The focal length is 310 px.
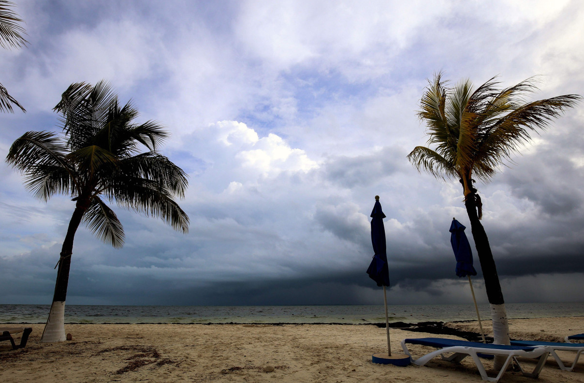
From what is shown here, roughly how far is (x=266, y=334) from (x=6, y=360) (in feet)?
22.4

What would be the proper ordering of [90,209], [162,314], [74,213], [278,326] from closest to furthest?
[74,213] → [90,209] → [278,326] → [162,314]

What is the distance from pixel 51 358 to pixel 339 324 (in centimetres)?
1338

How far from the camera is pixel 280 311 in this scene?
5709 cm

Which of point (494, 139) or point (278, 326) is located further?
point (278, 326)

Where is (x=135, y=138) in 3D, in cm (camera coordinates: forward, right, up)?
(924, -470, 160)

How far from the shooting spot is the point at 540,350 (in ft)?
15.0

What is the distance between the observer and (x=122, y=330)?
10.8 meters

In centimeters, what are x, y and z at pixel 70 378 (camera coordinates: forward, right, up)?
(438, -318, -269)

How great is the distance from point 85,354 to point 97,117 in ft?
20.8

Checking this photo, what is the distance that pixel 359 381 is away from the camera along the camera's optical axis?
4.39 m

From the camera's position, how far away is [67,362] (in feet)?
17.6

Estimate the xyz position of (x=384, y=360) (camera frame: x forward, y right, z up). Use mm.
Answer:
(5359, 1609, -2965)

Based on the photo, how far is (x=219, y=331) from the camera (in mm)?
11990

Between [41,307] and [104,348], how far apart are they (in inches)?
3116

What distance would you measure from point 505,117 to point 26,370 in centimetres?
910

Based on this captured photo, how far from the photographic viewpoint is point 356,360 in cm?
580

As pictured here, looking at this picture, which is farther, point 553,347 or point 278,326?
point 278,326

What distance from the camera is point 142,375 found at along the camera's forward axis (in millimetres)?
4576

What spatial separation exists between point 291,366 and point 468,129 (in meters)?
5.20

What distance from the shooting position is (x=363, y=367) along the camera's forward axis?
5.17 m

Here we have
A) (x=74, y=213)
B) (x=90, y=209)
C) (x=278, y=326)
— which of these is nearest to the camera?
(x=74, y=213)

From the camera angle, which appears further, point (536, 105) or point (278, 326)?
point (278, 326)
